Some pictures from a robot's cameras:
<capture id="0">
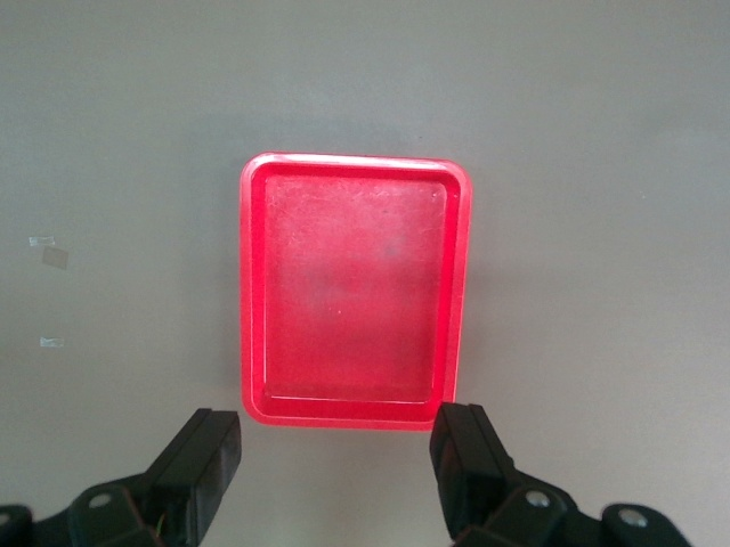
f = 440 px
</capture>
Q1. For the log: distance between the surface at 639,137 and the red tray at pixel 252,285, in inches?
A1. 19.4

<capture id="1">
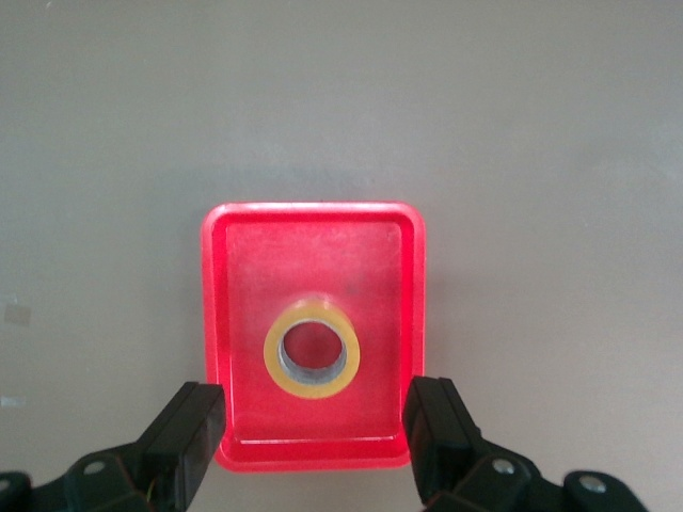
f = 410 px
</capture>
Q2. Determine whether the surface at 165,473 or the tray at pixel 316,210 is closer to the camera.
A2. surface at 165,473

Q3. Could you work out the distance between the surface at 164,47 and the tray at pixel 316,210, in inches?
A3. 10.5

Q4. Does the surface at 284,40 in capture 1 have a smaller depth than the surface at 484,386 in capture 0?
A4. Yes

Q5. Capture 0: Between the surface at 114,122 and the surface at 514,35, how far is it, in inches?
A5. 18.7

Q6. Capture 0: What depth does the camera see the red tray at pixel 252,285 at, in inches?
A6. 20.8

